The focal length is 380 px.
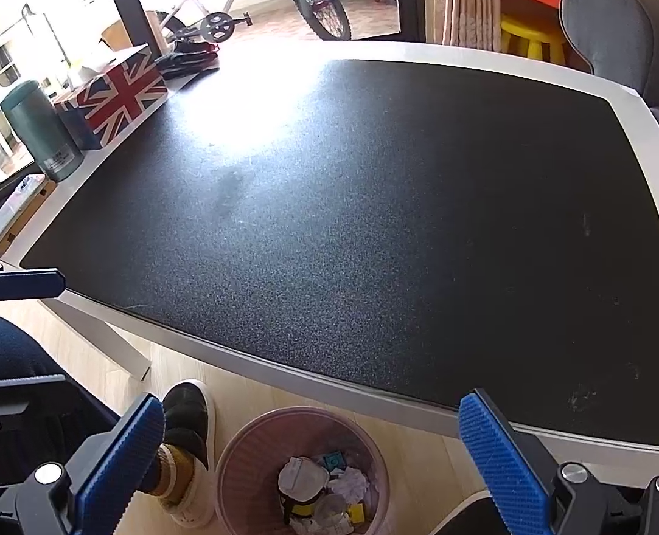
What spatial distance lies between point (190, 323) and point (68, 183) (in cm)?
35.4

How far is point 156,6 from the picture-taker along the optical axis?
122.5 centimetres

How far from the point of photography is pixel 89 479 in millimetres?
63

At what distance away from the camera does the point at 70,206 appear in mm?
375

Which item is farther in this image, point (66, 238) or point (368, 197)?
point (66, 238)

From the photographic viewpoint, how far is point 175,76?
566 mm

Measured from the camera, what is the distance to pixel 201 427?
0.60 metres

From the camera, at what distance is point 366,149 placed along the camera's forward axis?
0.34 metres

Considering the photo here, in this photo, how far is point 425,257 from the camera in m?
0.25

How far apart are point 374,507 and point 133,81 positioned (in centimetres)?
76.2

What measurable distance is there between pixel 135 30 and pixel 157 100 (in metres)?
0.93

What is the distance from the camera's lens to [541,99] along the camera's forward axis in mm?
370

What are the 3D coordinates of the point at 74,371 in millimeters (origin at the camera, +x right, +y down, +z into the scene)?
(-647, 256, 763)

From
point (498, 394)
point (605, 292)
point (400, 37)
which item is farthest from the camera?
point (400, 37)

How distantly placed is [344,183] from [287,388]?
172mm

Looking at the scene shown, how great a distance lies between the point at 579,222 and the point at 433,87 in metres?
0.25

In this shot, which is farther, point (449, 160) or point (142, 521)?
point (142, 521)

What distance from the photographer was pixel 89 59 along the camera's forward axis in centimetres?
42.2

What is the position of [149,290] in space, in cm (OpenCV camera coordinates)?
(-14.0, 1.6, 26.8)

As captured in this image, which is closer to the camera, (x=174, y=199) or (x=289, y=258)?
(x=289, y=258)

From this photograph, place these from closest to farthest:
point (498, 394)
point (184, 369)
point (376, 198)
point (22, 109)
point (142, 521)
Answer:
point (498, 394) < point (376, 198) < point (22, 109) < point (142, 521) < point (184, 369)

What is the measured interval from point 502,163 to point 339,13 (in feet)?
5.82

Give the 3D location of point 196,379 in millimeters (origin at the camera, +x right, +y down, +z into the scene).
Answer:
(-270, 226, 706)
